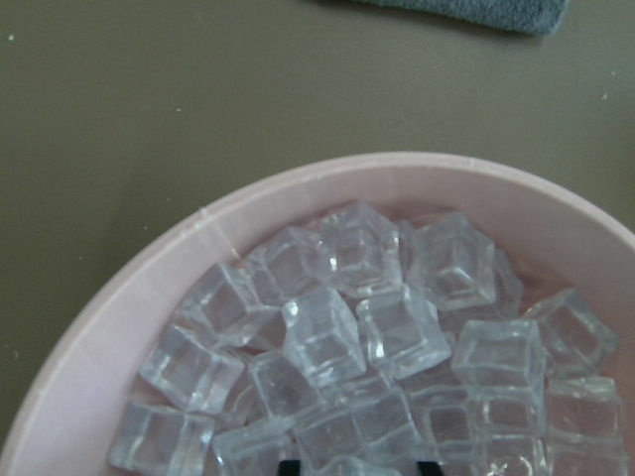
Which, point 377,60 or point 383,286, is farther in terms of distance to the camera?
point 377,60

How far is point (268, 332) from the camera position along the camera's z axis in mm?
153

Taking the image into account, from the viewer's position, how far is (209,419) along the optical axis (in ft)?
0.512

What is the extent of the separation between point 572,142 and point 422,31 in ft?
0.309

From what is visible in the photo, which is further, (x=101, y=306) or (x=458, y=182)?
(x=458, y=182)

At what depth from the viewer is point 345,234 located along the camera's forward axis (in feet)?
0.485

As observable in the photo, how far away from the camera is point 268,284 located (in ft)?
0.493

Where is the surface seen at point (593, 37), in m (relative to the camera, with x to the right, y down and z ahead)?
(0.141, -0.102, 0.234)

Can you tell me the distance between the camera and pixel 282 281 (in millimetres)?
150

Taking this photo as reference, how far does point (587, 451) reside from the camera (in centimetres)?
15.4

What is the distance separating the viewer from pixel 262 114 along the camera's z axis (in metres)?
0.210

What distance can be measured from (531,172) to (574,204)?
0.115 m

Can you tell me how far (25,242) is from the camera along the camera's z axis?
195mm

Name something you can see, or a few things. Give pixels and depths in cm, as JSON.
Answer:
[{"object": "ice", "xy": [319, 336], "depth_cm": 15.1}]

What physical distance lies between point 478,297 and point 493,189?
1.65 inches

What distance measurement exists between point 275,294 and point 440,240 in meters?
0.057

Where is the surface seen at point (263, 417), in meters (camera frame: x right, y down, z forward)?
(-0.019, 0.062, 0.156)
